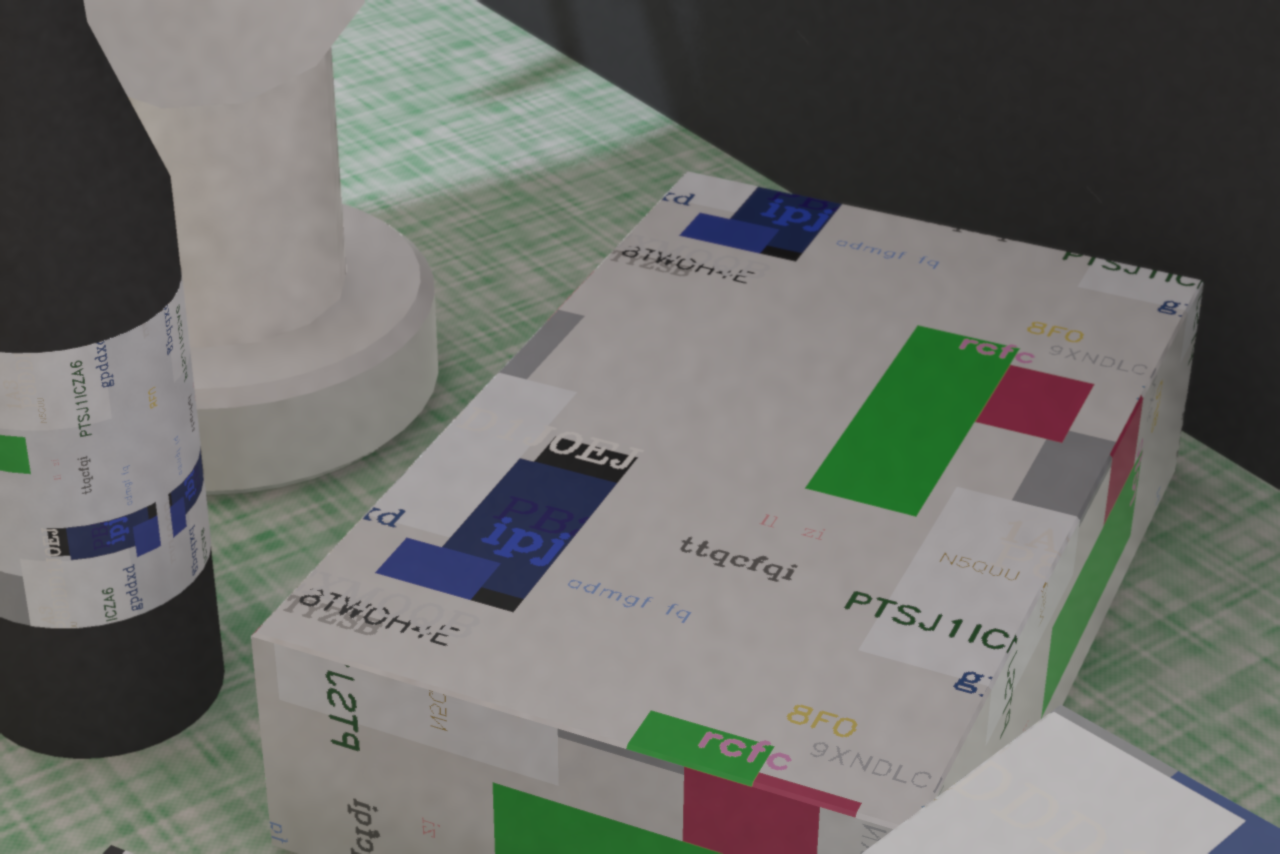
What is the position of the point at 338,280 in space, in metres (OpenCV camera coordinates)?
(-0.086, -0.042, 0.714)

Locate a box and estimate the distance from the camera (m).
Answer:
[735, 545], 0.571 m

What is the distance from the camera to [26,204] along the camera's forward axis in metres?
0.525

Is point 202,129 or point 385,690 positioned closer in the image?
point 385,690

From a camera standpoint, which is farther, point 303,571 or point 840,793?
point 303,571

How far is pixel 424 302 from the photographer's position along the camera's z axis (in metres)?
0.721

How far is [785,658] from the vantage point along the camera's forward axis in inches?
21.13

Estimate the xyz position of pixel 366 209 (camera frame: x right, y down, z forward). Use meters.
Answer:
(-0.092, -0.073, 0.836)

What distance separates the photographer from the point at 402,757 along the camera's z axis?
0.543 m

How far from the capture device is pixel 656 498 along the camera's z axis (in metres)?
0.587

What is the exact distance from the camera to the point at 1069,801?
0.290m

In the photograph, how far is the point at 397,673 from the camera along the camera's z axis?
1.744 feet

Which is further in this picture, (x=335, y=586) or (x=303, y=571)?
(x=303, y=571)

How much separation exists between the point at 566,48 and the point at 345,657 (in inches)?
17.51

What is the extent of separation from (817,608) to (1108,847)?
268 mm

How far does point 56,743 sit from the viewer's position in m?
0.601

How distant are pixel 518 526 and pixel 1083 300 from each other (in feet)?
0.590

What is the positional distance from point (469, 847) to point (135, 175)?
16.4cm
